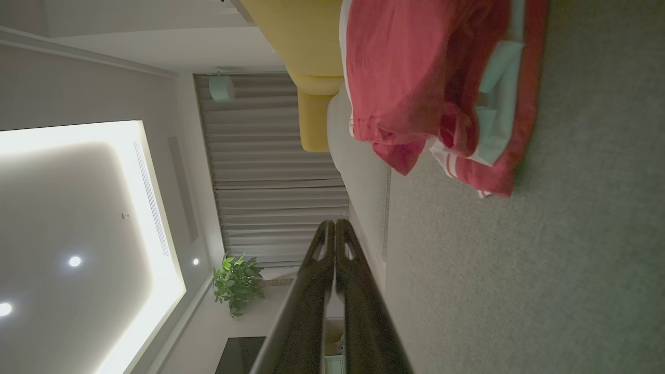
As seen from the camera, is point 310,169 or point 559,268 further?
point 310,169

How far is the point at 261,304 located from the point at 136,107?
8.942 feet

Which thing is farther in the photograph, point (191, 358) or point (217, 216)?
point (217, 216)

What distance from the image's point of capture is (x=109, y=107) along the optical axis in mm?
2279

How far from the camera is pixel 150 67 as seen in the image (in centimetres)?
264.9

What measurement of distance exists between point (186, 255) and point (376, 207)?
372.2 cm

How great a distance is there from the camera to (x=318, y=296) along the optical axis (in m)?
0.07

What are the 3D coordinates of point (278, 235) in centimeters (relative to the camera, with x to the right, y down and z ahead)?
(-87.9, 43.9, 410.4)

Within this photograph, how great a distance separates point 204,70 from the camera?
3053mm

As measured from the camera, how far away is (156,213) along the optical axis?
2.87 m

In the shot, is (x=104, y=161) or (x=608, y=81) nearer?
(x=608, y=81)

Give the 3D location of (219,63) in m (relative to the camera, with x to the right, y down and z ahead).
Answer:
(-1.173, -1.495, 2.609)

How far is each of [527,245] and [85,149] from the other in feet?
9.53

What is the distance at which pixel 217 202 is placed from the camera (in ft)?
12.70

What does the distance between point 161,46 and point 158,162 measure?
4.980ft

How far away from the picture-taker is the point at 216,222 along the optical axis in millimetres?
3922

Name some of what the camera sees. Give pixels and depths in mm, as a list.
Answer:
- folded layers (415, 77): 118 mm

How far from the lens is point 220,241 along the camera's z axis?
159.01 inches
